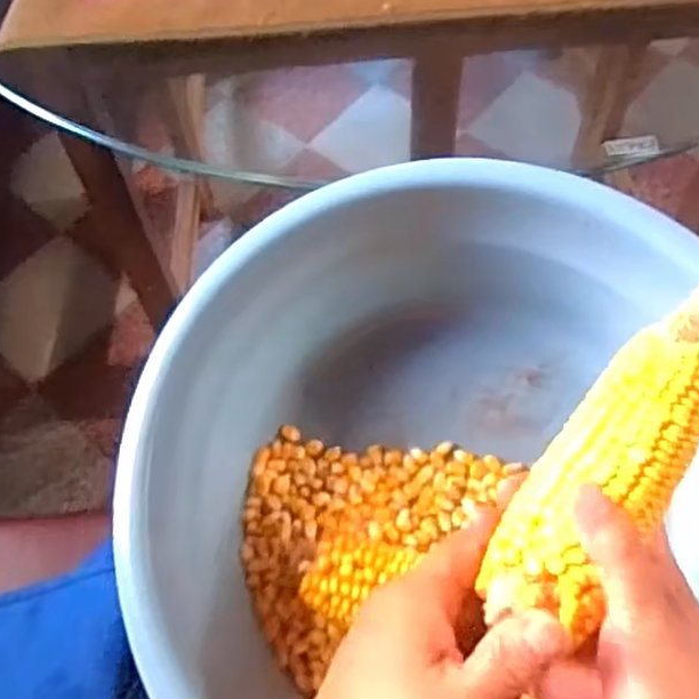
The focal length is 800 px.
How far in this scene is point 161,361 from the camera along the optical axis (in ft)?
1.421

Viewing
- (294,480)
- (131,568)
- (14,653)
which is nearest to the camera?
(131,568)

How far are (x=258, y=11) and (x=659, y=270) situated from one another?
0.334 meters

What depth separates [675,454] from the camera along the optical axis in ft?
1.148

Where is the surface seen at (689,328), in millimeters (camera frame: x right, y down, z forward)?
(153, -12, 370)

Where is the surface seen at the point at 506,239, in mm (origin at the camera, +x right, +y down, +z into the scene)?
(93, -68, 475)

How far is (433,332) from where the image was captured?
21.00 inches

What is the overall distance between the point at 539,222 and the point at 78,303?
0.877 metres

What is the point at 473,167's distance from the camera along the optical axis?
456mm

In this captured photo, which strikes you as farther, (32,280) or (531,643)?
(32,280)

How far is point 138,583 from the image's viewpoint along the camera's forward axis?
406mm

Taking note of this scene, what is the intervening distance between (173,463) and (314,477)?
111mm

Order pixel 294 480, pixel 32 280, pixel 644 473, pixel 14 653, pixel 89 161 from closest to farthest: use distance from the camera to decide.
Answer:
pixel 644 473 < pixel 294 480 < pixel 14 653 < pixel 89 161 < pixel 32 280

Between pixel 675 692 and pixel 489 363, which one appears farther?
pixel 489 363

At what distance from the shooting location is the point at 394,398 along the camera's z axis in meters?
0.538

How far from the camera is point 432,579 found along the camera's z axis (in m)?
0.362

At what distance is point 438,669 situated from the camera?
1.080 feet

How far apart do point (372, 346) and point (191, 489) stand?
0.497 ft

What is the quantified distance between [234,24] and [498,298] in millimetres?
278

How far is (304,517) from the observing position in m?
0.507

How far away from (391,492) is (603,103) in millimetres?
788

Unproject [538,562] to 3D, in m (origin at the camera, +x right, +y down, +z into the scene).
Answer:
(0.075, 0.080, 0.342)
